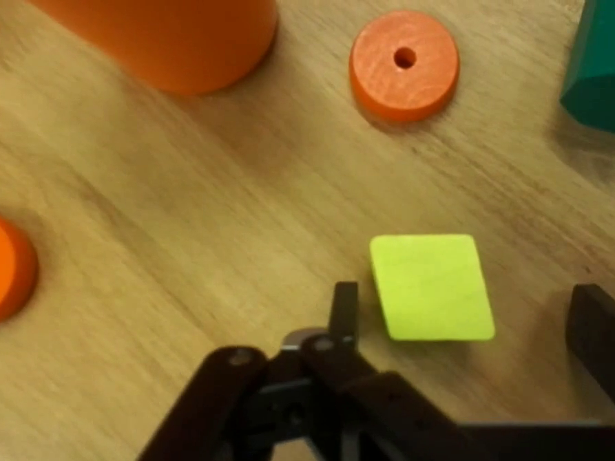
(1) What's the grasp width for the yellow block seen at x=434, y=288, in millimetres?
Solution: 29 mm
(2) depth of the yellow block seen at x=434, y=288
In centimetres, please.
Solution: 13.3 cm
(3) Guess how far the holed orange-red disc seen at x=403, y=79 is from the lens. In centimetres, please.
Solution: 16.6 cm
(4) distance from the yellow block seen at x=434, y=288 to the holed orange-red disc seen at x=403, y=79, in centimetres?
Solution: 7.5 cm
